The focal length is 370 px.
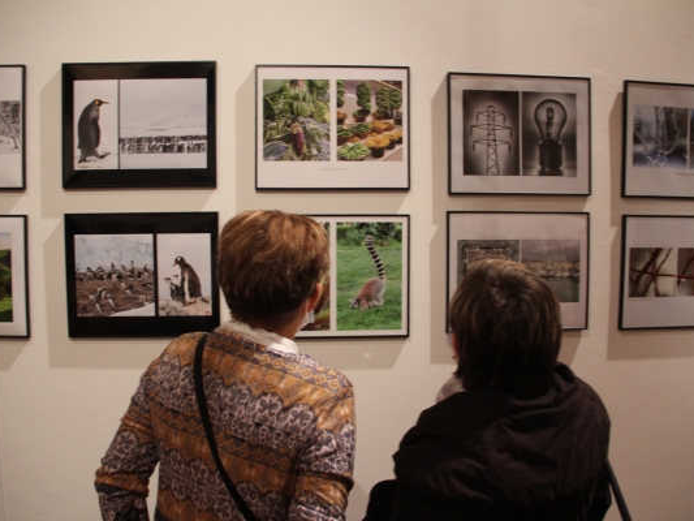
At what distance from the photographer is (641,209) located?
4.54 feet

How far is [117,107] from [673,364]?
2168 millimetres

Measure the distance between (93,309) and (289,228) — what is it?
3.18ft

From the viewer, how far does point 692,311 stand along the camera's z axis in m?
1.41

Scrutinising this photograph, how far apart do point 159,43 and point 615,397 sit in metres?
2.02

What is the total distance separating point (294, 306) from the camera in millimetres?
651

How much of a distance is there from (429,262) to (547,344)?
704mm

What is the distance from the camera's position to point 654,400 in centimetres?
141

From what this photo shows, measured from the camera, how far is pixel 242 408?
582 millimetres

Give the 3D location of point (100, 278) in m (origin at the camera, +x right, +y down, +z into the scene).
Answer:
(-0.82, 0.06, 1.21)

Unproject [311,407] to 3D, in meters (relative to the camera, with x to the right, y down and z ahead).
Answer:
(-0.06, 0.23, 0.58)

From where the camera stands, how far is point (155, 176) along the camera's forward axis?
47.7 inches

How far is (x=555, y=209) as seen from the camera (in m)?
1.34

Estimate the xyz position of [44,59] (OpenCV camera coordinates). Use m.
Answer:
(-1.01, -0.67, 1.20)

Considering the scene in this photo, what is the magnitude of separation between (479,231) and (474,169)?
0.21 meters

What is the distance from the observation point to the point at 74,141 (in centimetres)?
120

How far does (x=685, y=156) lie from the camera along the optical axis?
1398 mm

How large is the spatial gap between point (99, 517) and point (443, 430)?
1345mm
